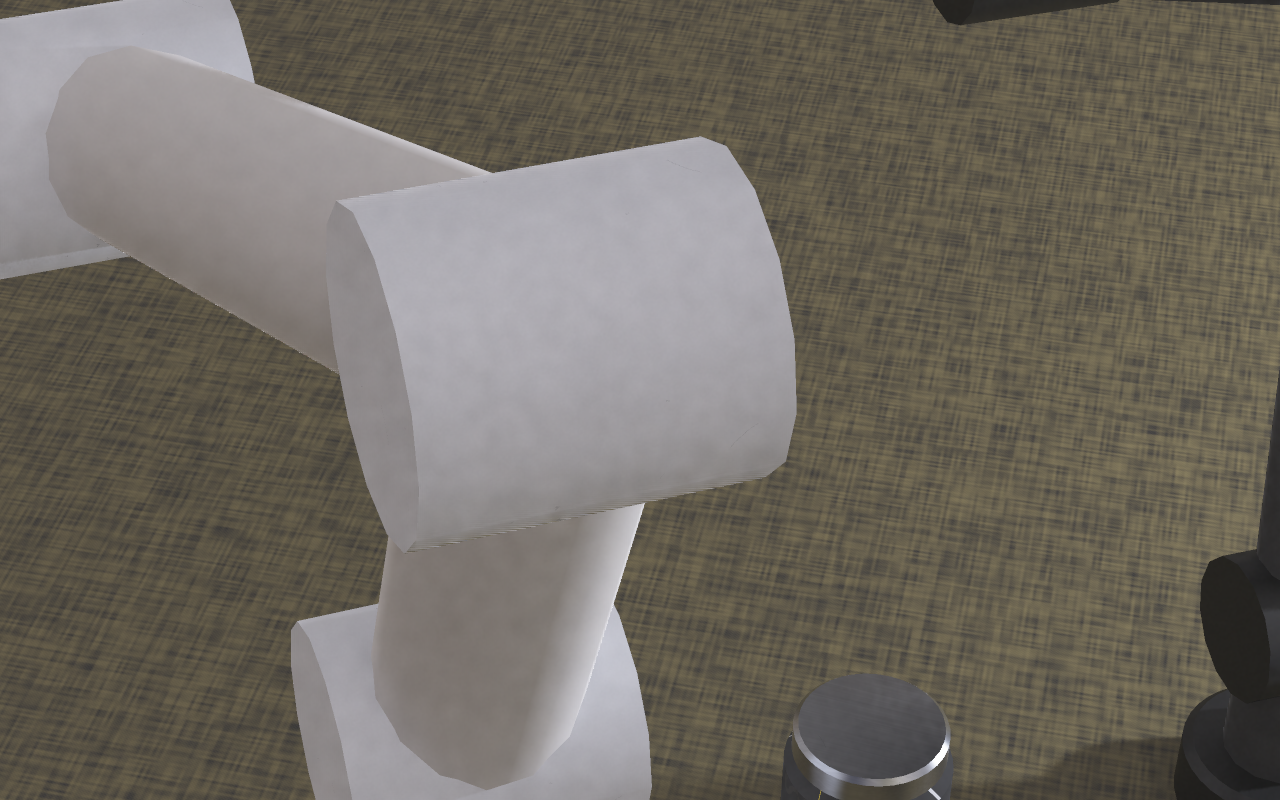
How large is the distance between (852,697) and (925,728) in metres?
0.03

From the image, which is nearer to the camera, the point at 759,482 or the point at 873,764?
the point at 873,764

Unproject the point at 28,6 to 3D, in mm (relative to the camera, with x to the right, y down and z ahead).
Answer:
(-383, -246, 1777)

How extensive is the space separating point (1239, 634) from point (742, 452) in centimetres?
46.7

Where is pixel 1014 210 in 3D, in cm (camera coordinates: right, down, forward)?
(21.4, -10.8, 162.3)

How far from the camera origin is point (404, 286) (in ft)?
2.44

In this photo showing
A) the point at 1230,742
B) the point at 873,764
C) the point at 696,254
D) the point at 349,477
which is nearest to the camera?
the point at 696,254

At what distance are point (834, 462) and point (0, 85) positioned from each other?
0.53 meters

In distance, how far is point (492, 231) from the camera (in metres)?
0.76

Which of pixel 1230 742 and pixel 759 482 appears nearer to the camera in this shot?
pixel 1230 742

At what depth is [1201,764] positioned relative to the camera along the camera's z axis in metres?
1.24

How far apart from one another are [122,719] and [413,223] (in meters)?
0.59

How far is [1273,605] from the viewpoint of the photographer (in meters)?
1.16

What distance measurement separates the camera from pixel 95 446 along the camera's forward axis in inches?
56.82

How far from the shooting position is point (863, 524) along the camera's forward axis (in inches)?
55.42

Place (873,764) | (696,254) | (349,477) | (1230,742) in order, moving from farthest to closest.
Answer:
1. (349,477)
2. (1230,742)
3. (873,764)
4. (696,254)

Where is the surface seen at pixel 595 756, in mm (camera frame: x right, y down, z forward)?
(-16, 125, 995)

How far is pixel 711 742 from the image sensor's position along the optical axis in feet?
4.23

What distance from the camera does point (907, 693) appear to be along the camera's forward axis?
1149 mm

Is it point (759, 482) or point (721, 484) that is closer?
point (721, 484)

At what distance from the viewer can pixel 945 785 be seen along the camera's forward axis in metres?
1.14

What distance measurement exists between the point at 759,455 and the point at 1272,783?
52.3 cm

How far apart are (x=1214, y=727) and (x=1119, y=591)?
0.435 feet
